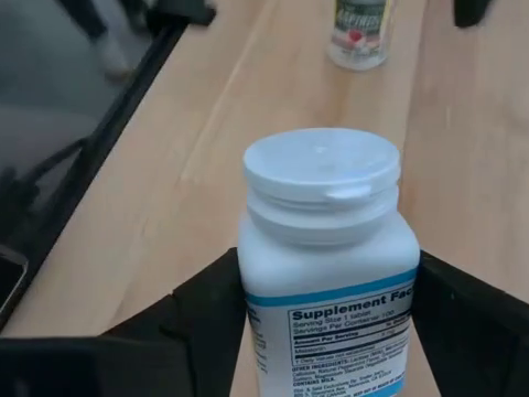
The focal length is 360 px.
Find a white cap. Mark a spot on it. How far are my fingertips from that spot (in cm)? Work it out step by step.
Where the fingertips would meet: at (332, 261), depth: about 10.9 cm
White cap: at (313, 164), depth: about 7.9 cm
Forward = object depth - fingertip depth = 7.9 - 10.9 = -3.0 cm
Right of the fingertips: about -0.7 cm
Down from the fingertips: about -2.7 cm
Straight-line distance = sqrt(forward^2 + right^2 + down^2) = sqrt((-3.0)^2 + (-0.7)^2 + (-2.7)^2) = 4.1 cm
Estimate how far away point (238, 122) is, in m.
0.254
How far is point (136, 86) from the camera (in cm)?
27.4
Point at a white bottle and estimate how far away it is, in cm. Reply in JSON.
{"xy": [330, 248], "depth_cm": 7.7}
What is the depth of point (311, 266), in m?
0.076
